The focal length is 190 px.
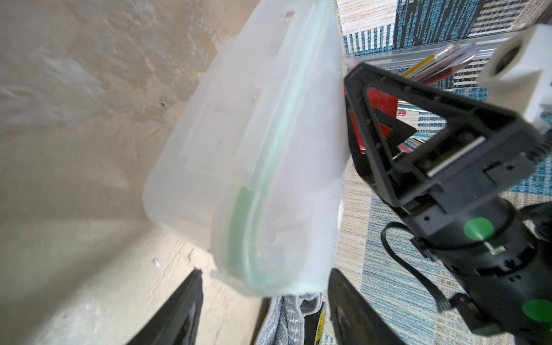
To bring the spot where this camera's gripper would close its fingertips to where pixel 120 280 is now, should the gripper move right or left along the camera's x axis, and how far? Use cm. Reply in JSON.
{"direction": "left", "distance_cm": 7.2}

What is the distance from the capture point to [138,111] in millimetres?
94

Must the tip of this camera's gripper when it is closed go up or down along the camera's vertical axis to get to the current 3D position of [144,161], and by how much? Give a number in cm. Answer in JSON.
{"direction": "up", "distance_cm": 5.3}

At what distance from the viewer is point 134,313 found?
0.337ft

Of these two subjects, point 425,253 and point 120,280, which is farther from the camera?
point 425,253

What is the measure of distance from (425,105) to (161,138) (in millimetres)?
152

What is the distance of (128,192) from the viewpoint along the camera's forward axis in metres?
0.094

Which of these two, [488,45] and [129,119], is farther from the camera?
[488,45]

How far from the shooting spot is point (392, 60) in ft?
1.660

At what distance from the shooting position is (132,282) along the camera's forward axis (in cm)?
10.0

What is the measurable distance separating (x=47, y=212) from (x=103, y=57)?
0.061m

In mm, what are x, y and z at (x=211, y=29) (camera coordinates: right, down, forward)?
(-36, -84, 125)

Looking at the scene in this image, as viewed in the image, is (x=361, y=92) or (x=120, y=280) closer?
(x=120, y=280)

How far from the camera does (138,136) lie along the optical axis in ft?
0.313

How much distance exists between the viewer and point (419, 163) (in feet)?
0.368

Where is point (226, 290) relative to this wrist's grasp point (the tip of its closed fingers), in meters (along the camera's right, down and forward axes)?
(-0.035, 0.049, 0.072)

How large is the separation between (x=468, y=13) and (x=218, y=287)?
622 millimetres

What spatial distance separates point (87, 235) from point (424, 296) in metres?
0.597

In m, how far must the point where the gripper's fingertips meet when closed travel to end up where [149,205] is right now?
0.069

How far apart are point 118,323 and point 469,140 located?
0.199 meters

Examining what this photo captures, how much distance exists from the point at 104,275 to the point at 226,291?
0.104 metres

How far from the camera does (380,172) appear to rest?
0.118 meters

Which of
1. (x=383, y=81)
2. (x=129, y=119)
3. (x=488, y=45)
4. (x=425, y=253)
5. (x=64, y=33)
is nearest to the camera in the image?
(x=64, y=33)

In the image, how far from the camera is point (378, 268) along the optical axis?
18.73 inches

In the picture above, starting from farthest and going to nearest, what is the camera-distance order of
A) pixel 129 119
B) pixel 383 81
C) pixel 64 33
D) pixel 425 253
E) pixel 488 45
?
pixel 488 45
pixel 425 253
pixel 383 81
pixel 129 119
pixel 64 33

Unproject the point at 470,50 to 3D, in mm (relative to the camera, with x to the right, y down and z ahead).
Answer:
(184, -99, 173)

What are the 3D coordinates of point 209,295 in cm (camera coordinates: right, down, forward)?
(-4.4, 9.3, 15.0)
